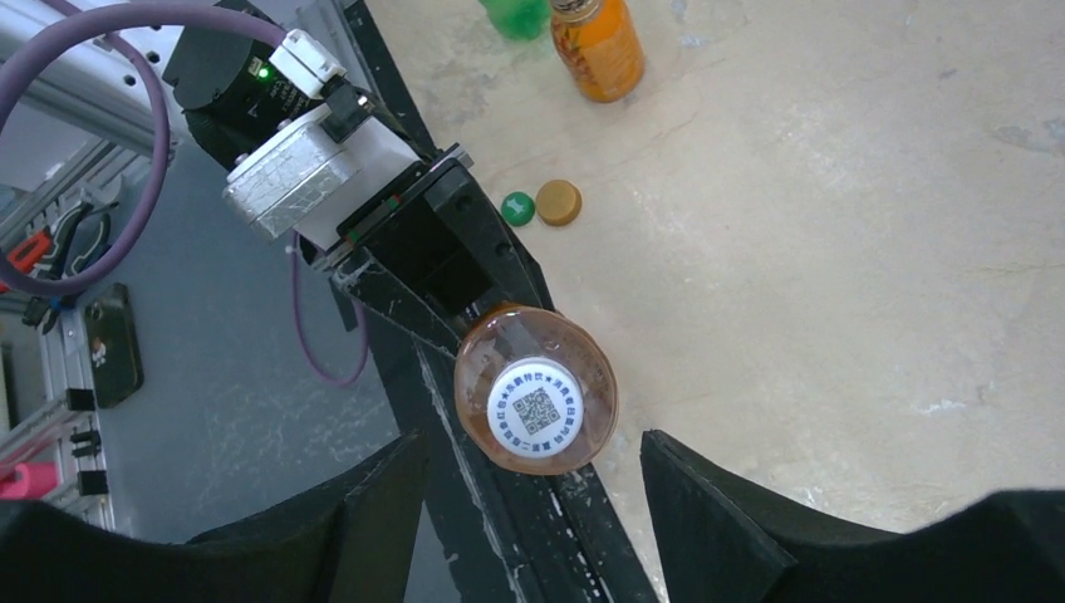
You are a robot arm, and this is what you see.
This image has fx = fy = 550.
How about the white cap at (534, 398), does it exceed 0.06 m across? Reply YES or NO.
NO
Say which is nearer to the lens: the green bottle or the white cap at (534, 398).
white cap
